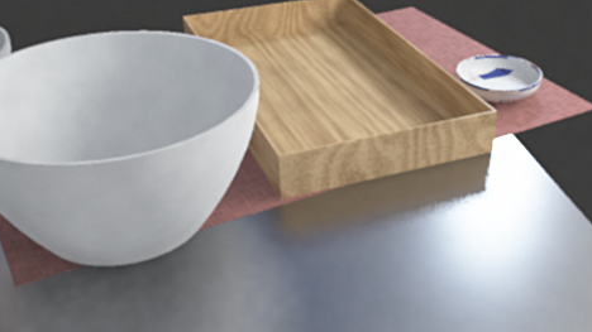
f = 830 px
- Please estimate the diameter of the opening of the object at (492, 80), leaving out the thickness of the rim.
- 8 centimetres
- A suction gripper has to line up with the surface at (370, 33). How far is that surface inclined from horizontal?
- 89°
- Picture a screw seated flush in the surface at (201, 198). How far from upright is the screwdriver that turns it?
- 66°
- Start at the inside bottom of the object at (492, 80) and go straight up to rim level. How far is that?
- 2 centimetres
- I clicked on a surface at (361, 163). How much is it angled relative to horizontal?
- 90°
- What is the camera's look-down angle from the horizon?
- 31°
